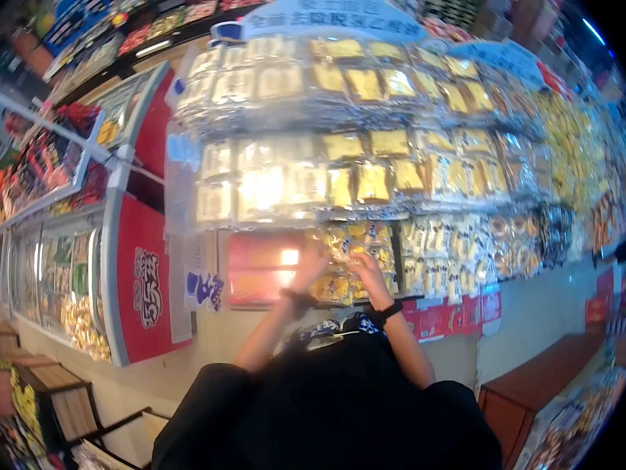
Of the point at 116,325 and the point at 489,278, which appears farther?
the point at 116,325

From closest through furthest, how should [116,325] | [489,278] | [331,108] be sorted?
[331,108] → [489,278] → [116,325]

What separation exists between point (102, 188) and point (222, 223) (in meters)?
0.746

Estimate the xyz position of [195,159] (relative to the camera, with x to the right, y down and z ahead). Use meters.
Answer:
(-0.323, -0.211, 0.585)

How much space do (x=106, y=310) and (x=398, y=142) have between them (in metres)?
1.198

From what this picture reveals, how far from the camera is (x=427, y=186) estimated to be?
607mm

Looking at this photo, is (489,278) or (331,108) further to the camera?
(489,278)

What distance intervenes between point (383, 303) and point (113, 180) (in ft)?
3.771

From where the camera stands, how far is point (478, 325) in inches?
54.38

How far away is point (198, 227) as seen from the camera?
0.568m

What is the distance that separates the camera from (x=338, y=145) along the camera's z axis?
2.034ft

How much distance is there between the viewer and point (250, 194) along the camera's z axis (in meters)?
0.590

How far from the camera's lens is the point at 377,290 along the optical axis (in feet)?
1.659

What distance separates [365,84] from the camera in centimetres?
50.2

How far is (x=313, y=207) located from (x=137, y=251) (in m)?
0.917

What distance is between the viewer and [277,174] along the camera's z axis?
0.578 metres

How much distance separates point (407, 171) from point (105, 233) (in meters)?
1.172

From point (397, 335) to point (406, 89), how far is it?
0.576 meters

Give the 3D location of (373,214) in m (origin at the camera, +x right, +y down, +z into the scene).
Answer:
(0.162, -0.054, 0.628)

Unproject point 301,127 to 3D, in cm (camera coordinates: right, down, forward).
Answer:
(-2.5, -27.8, 58.1)

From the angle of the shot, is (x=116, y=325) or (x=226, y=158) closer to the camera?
(x=226, y=158)

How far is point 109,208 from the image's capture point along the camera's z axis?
2.518ft

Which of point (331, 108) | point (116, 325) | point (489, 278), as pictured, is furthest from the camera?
point (116, 325)
